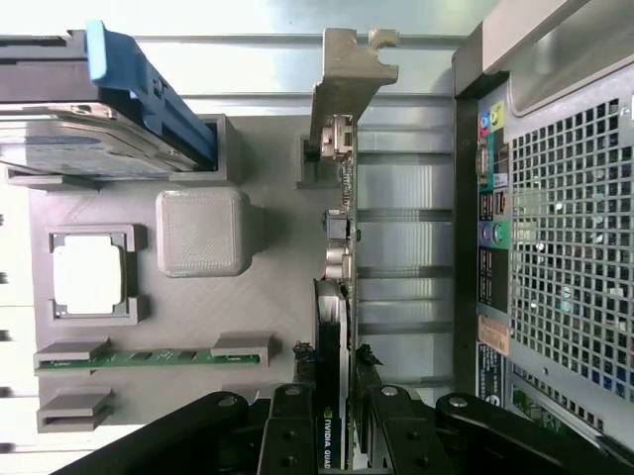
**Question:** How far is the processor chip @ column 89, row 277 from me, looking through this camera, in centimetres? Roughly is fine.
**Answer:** I'd estimate 25 cm.

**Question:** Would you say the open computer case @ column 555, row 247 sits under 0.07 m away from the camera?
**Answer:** no

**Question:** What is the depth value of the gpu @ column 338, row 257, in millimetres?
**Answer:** About 152 mm from the camera.

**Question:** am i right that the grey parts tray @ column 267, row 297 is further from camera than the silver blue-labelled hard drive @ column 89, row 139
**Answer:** yes

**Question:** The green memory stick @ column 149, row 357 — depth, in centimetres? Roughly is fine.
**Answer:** Approximately 25 cm.

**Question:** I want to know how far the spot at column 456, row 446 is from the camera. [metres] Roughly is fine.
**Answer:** Close to 0.10 m.

